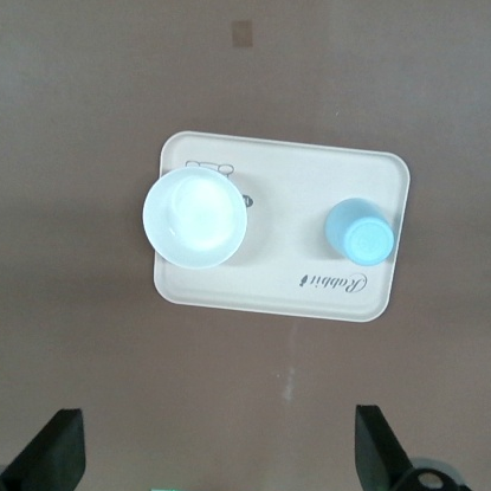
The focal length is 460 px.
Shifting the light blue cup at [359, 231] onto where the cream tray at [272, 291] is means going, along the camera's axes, 87 mm left, 76 mm down and 111 mm forward.
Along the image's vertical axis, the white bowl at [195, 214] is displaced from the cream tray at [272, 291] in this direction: up.
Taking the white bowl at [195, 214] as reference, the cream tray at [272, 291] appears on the right side in the photo.
